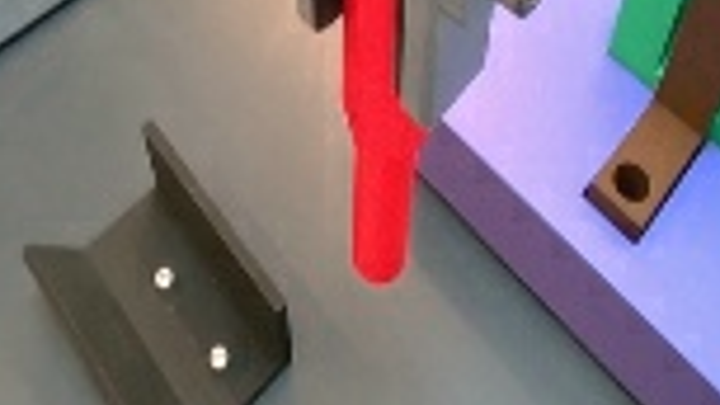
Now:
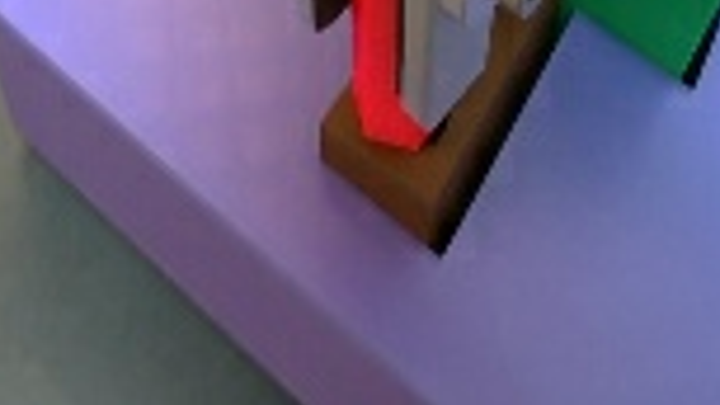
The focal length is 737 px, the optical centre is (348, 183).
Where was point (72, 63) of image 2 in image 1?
[467, 136]
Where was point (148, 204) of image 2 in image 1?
[491, 205]
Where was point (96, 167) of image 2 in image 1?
[463, 184]
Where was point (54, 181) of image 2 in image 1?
[426, 189]
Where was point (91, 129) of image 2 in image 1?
[469, 166]
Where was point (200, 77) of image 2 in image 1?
[524, 150]
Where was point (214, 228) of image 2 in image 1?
[531, 218]
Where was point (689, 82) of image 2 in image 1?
out of view
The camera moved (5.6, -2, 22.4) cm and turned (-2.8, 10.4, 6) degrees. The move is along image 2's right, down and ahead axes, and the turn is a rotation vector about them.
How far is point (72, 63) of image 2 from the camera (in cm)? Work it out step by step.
In image 1: (467, 136)
Lens distortion: small, but non-square pixels can throw off triangulation
Depth by eye ~ 18.0 cm
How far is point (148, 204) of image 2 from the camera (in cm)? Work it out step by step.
In image 1: (491, 205)
Lens distortion: small
With the camera's turn undone = (491, 205) rotated by (2.8, -10.4, -6) degrees = (355, 161)
Shift in x = 355 - 148 = 207 px
Pixels from centre = 355 - 348 = 7 px
Depth = (focal length * move right - pixels from centre * move ahead) / shift = (737 * 5.6 - 7 * 22.4) / 207 = (4127.2 - 156.8) / 207 = 3970.4 / 207 = 19.2 cm
